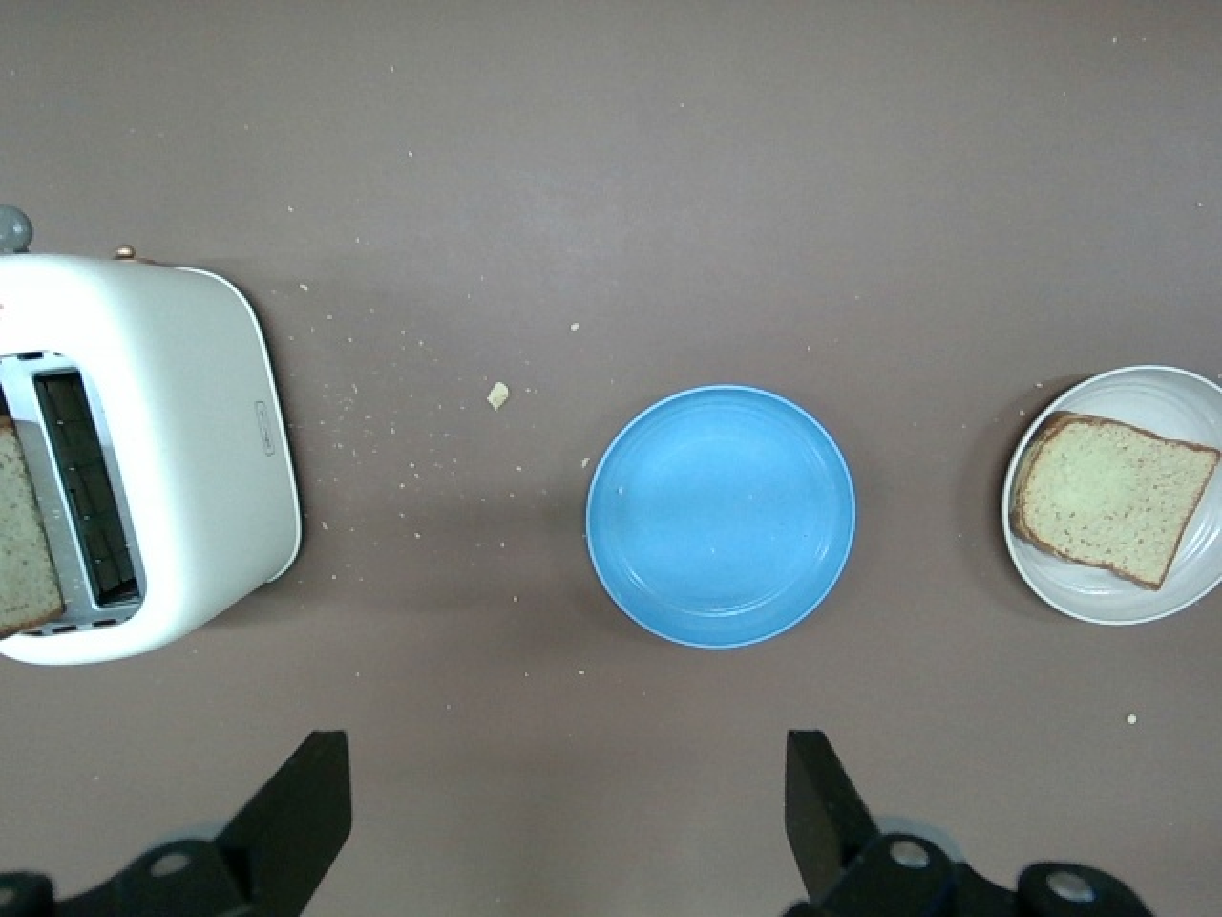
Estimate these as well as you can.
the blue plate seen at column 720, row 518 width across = 20.0 centimeters
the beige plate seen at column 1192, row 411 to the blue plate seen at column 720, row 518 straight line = 36.6 centimeters
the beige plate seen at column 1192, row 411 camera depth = 55.5 centimeters
